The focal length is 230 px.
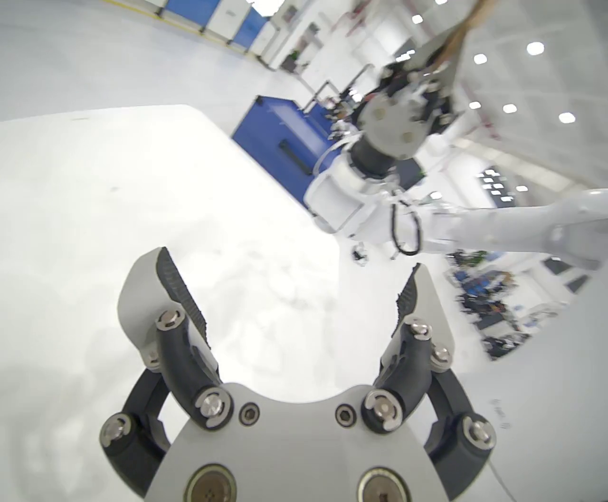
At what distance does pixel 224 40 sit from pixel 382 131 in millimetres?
5838

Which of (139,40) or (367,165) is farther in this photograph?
(139,40)

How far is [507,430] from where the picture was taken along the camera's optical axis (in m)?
0.264

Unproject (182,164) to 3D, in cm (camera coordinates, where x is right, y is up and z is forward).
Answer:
(-22.5, 18.4, 44.5)

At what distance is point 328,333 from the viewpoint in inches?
18.00

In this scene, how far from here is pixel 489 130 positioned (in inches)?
246.66

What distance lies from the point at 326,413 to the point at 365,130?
0.264 meters

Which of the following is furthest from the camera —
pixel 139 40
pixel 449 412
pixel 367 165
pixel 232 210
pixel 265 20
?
pixel 265 20

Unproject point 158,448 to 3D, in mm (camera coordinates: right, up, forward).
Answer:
(-42, -58, 65)

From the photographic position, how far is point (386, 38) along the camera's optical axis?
540.4cm

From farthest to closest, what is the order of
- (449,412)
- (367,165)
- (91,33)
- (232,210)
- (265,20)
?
(265,20)
(91,33)
(232,210)
(367,165)
(449,412)

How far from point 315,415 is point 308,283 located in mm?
452

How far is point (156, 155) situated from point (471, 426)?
1.713 ft

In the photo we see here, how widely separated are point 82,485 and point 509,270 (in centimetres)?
729.6

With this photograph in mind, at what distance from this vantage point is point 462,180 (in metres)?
6.200

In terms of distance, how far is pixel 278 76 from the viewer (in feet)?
17.652

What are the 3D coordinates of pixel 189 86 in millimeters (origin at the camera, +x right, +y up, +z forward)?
(-1133, 1808, 2328)

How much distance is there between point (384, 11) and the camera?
16.568 ft

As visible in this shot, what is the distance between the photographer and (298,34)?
197.26 inches

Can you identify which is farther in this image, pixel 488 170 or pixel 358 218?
pixel 488 170

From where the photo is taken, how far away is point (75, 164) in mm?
286

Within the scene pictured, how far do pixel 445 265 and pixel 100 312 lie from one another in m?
6.861
